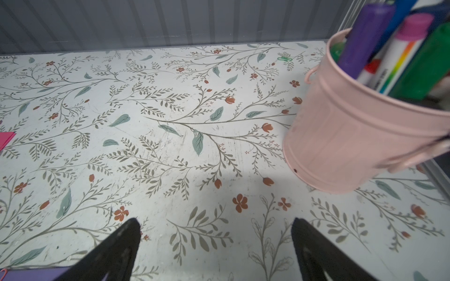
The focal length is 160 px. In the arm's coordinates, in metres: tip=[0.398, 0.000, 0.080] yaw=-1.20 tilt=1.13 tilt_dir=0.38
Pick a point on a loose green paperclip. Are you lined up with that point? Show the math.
Loose green paperclip: pixel (285, 59)
Going straight down, the gripper lands at: (221, 243)
Gap right in the picture ≈ 0.132 m
Gap up in the picture ≈ 0.294 m
Picture right, in the arm's axes = (cos(yaw), sin(yaw)) = (cos(-1.20), sin(-1.20)) = (0.362, -0.932)
Picture up, in the arm's axes = (-sin(yaw), cos(yaw)) = (0.932, 0.362)
Move = gap right × picture right + gap up × picture up = 0.132 × (0.362, -0.932) + 0.294 × (0.932, 0.362) = (0.322, -0.017) m
Target = tip + move = (0.398, 0.000) + (0.322, -0.017) = (0.720, -0.017) m
Distance to move = √(0.322² + (-0.017)²) = 0.322 m
Lined up (within 0.02 m)? 0.322 ≥ 0.02, so no
